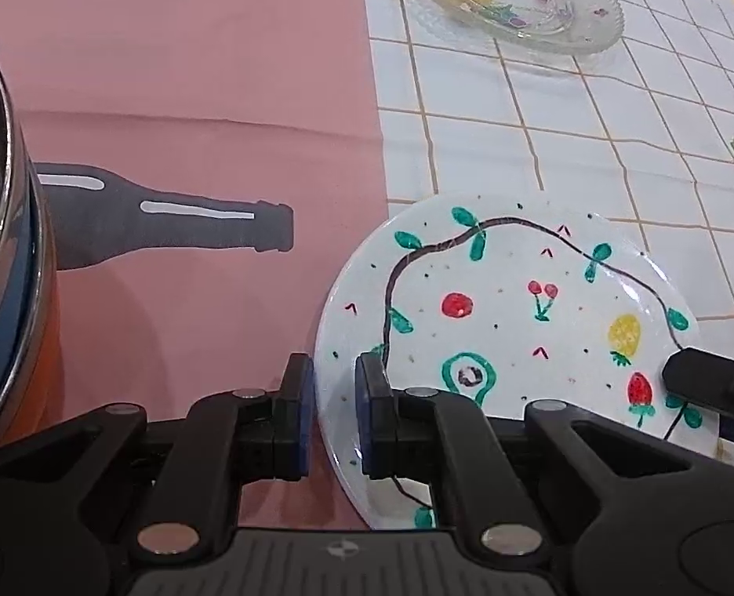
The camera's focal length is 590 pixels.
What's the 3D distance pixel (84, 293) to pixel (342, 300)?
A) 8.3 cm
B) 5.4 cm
A)
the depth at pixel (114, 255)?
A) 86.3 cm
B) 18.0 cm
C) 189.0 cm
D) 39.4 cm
B)
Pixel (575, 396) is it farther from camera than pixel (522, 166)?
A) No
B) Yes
A)
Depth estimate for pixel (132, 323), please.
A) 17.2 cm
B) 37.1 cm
A)
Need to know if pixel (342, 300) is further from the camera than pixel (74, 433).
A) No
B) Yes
B)
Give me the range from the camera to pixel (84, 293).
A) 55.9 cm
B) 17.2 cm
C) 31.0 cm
B)
